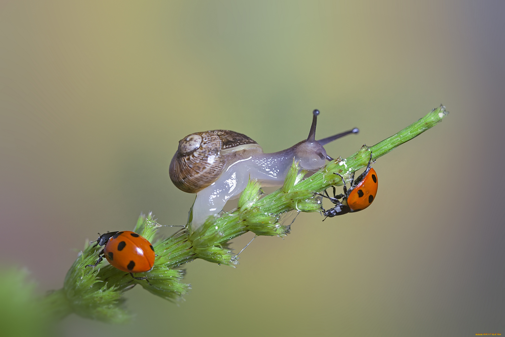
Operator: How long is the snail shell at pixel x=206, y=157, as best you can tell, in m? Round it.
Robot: 0.01 metres
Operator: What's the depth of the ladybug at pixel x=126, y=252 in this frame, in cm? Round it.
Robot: 4 centimetres
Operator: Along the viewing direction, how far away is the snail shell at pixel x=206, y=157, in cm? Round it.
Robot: 5 centimetres
